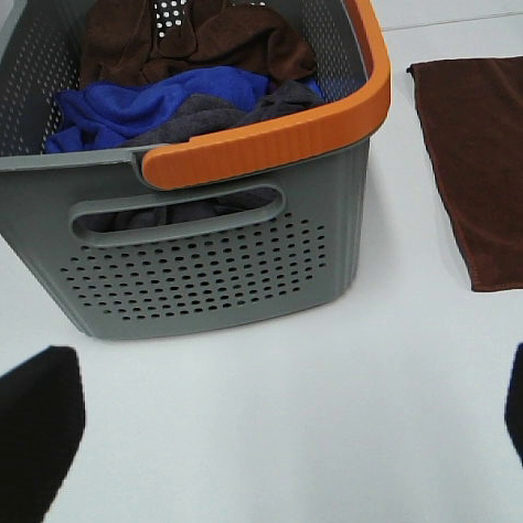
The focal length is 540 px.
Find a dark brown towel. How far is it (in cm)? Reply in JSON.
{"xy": [221, 33], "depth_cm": 54.4}
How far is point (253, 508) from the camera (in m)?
0.34
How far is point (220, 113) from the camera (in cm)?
47.8
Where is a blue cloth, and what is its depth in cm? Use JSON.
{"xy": [105, 115], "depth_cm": 46.6}
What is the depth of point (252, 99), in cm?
51.6
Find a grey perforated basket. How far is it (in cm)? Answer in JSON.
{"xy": [279, 258], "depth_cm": 36.7}
